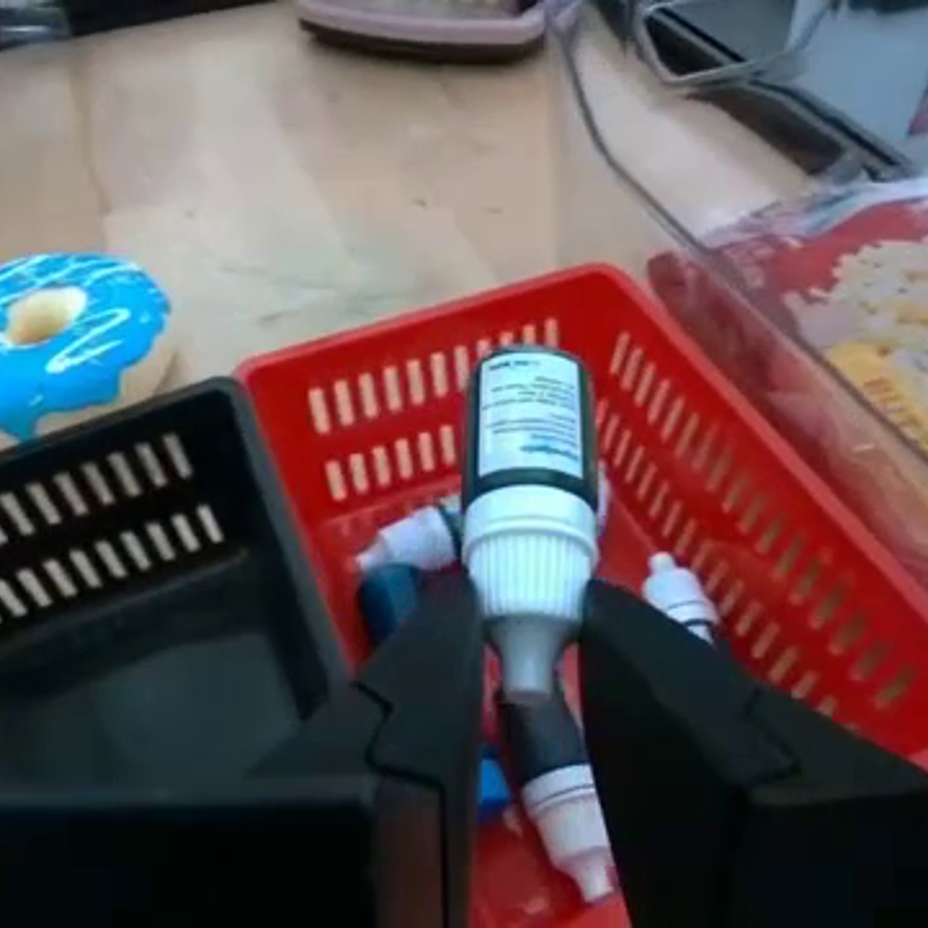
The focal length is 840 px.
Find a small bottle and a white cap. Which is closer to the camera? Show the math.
Small bottle: pixel (529, 408), depth ≈ 11.9 cm
White cap: pixel (666, 578), depth ≈ 22.0 cm
Depths: 11.9 < 22.0
Closer to the camera: small bottle
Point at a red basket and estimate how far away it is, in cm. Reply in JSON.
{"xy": [839, 632], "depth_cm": 18.1}
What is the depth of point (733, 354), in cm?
24.8
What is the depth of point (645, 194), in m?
0.361
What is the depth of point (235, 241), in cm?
35.1
